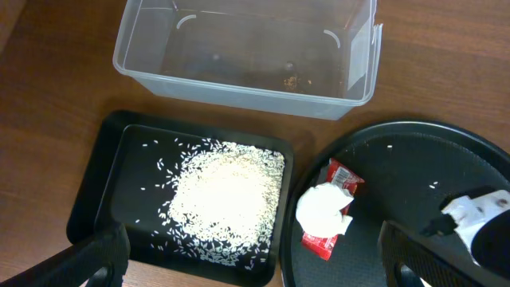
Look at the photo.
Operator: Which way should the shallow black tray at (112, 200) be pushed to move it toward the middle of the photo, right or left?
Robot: right
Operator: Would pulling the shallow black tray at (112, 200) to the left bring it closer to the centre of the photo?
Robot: no
